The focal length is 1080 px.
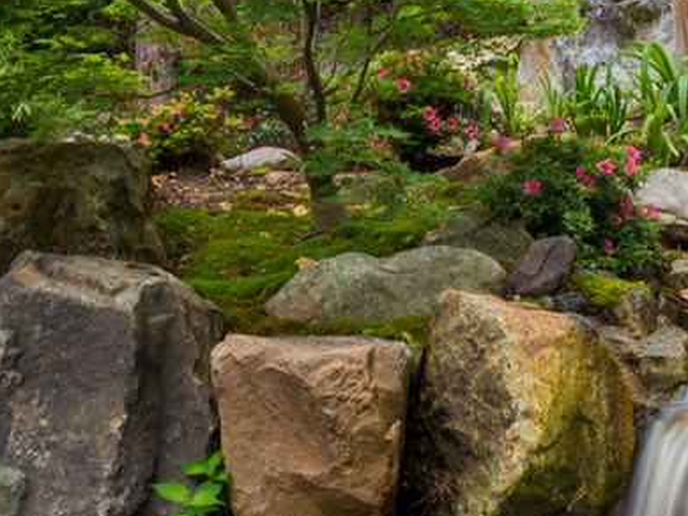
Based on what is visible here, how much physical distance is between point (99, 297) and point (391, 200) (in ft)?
6.68

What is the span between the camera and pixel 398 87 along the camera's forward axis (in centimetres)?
814

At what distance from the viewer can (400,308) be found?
6421 millimetres

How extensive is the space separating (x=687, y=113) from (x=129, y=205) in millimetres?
4479

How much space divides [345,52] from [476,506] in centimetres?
347

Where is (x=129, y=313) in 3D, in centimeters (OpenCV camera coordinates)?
(-111, 29, 572)

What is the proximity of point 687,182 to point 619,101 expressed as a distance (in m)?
0.88

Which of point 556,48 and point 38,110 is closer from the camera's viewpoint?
point 38,110

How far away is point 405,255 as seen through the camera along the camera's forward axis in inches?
271

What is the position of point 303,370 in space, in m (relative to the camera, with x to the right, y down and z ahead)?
(-0.19, 0.53, 5.09)

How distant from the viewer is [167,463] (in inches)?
224

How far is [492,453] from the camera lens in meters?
5.16

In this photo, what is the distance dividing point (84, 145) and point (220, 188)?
3.05 m

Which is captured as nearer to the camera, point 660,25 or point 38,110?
point 38,110

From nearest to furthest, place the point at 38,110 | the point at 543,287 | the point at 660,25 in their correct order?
the point at 543,287, the point at 38,110, the point at 660,25

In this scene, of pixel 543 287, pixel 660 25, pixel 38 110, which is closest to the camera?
pixel 543 287

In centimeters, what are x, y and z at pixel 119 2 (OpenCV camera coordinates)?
(-155, -177, 761)

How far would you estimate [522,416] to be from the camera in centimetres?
513

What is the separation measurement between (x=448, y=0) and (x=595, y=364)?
2.58 metres

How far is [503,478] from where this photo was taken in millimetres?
5109

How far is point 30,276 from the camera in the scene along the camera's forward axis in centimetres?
602

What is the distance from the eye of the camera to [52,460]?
5.61 m
